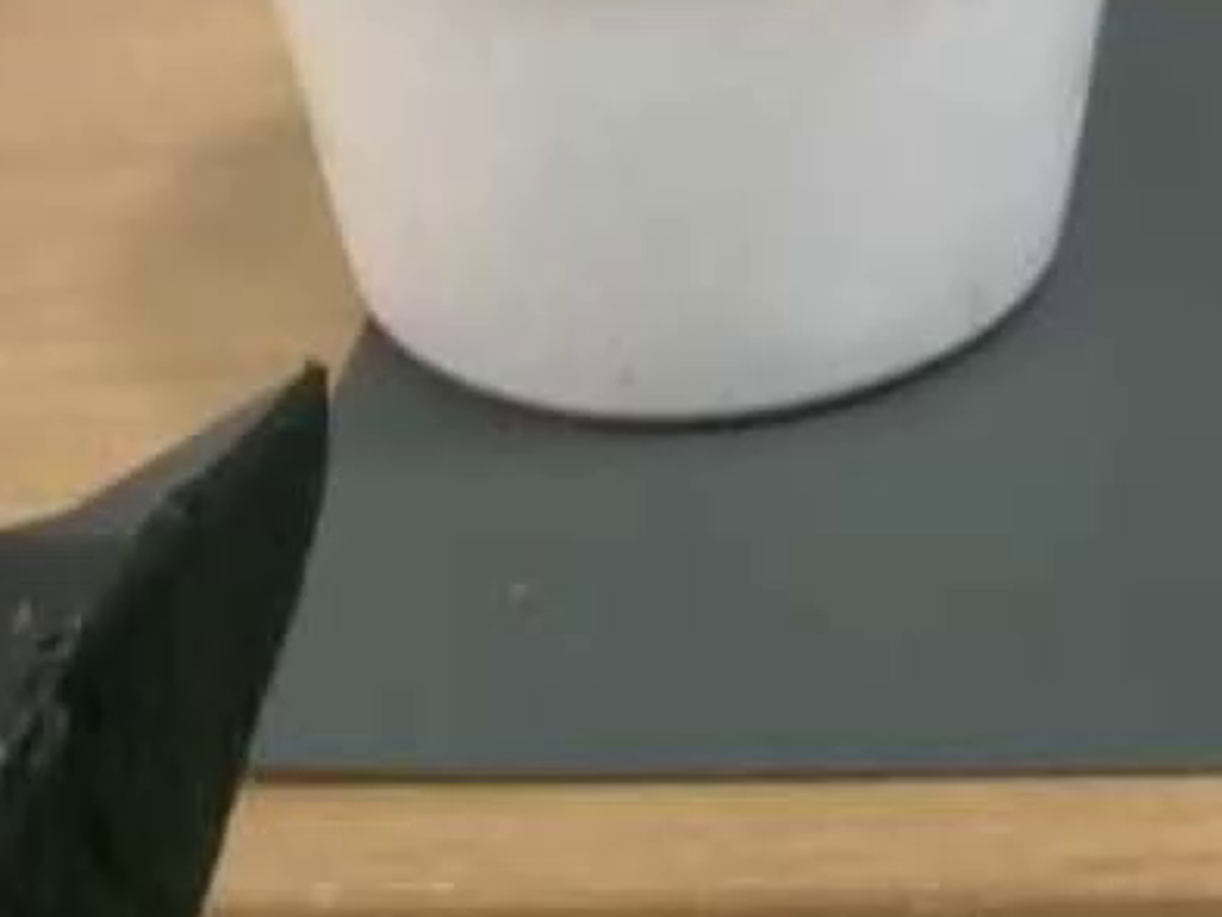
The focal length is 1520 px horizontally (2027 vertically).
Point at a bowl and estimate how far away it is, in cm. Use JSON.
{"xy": [698, 41], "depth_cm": 29.5}
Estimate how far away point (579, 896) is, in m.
0.266
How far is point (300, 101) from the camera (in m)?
0.518
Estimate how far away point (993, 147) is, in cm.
34.1
